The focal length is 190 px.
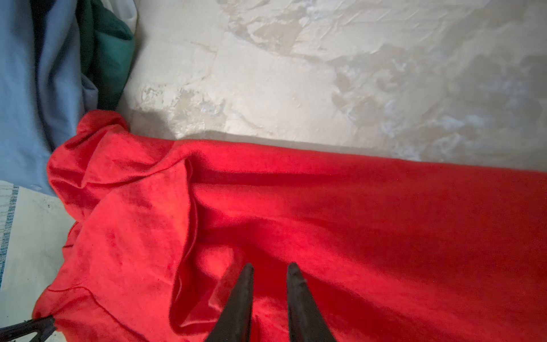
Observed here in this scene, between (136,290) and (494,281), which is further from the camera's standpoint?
(136,290)

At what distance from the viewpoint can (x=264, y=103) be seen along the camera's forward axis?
0.527 feet

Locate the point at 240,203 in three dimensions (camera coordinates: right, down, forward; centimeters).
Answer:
(-2.1, 2.3, 14.1)

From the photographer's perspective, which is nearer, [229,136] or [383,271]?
[383,271]

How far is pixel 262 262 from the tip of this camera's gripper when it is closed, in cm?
4.6

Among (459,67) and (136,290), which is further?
(136,290)

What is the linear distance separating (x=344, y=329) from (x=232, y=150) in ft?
0.434

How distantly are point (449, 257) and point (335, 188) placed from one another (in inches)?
2.67

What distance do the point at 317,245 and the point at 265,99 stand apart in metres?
0.112

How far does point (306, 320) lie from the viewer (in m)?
0.062

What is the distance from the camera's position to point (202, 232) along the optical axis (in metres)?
0.159

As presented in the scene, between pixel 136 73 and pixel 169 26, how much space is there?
0.219ft

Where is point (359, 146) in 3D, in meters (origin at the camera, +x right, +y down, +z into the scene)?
(0.061, -0.014, 0.130)

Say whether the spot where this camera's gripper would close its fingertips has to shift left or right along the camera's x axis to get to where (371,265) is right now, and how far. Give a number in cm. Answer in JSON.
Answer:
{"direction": "right", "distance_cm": 6.1}

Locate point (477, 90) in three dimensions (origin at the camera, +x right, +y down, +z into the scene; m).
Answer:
(0.117, -0.042, 0.107)

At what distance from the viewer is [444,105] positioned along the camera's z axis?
0.113 metres

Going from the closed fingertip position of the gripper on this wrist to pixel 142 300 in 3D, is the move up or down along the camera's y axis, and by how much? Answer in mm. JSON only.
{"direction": "down", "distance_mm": 65}

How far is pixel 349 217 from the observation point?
123mm

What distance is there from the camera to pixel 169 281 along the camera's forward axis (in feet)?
0.529

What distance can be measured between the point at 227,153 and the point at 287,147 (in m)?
0.049

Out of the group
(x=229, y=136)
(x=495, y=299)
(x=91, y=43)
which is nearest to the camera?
(x=495, y=299)

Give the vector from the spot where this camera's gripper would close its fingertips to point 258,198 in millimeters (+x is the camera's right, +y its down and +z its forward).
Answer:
(-7, -31, 43)

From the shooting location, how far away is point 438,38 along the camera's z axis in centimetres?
11.6

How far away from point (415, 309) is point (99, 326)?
0.288 meters

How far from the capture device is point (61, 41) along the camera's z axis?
0.171 m

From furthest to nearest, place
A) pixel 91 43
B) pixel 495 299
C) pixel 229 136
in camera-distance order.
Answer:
pixel 91 43
pixel 229 136
pixel 495 299

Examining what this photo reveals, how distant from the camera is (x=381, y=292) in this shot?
0.113 meters
